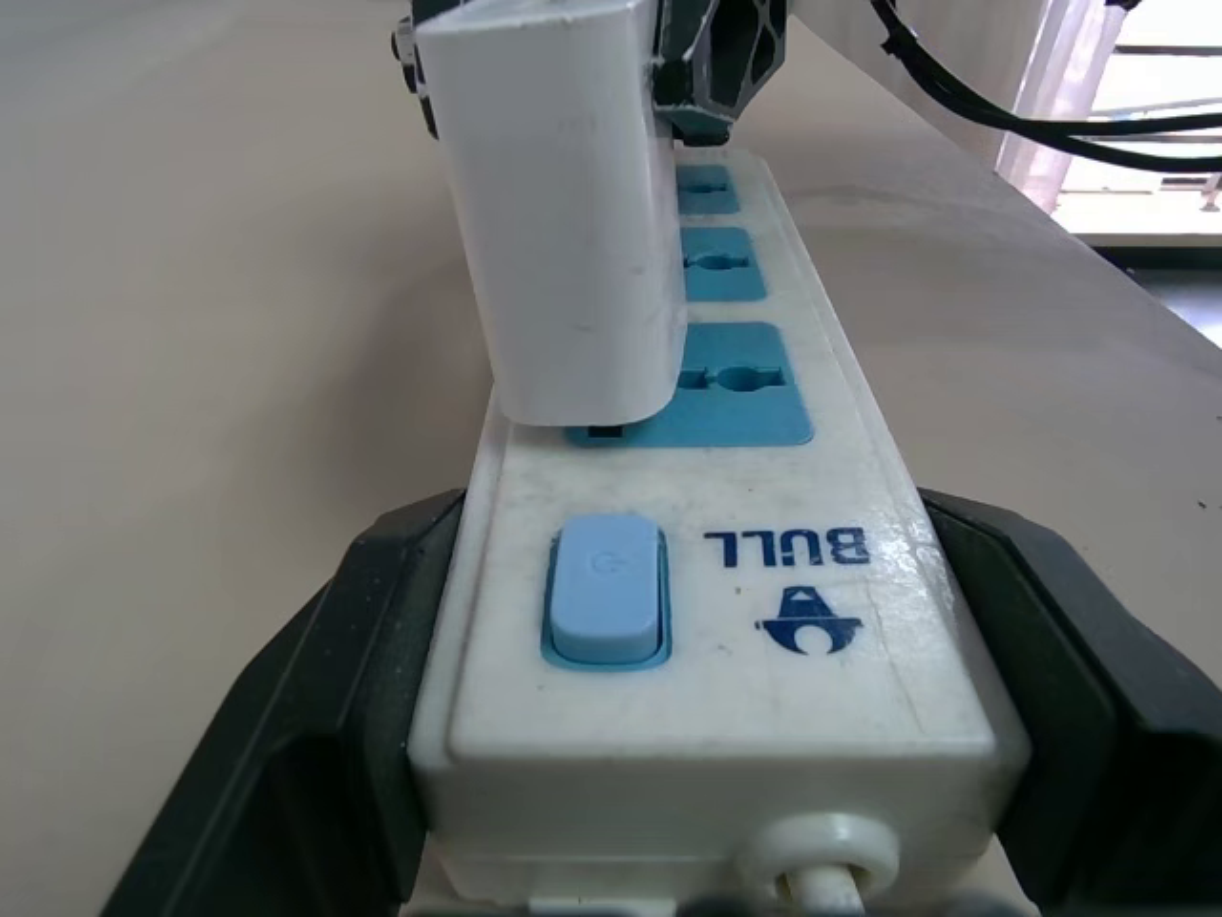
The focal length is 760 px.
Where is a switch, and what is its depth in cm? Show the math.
Position in the image: (606, 595)
Endpoints: (547, 590), (665, 590)
Size in the image = 665 − 547 = 118 px
Physical size ≈ 1.2 cm
Depth = focal length × physical size / size in the image = 760 × 1.2 / 118 = 7.7 cm
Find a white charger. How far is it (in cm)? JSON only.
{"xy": [554, 211], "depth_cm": 7.7}
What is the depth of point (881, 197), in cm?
26.4
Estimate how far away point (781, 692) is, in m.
0.070
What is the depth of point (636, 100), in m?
0.072
